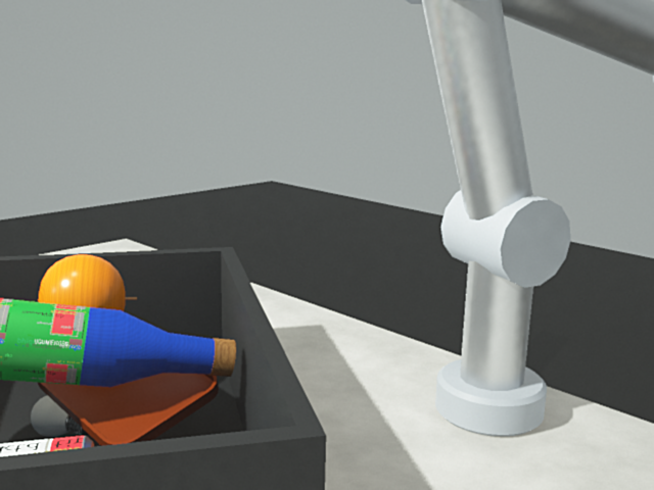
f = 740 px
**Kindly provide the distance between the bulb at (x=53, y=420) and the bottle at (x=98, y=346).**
~10.1 centimetres

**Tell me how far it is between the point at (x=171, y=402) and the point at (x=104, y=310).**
~9.1 centimetres

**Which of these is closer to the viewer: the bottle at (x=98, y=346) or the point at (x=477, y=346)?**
the bottle at (x=98, y=346)

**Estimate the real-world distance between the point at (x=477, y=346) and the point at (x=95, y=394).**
~32.7 centimetres

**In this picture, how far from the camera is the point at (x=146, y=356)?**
~56.8 centimetres

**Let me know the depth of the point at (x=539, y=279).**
~62.0 centimetres

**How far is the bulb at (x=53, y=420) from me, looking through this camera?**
~60.3 centimetres

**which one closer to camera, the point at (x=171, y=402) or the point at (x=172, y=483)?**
the point at (x=172, y=483)

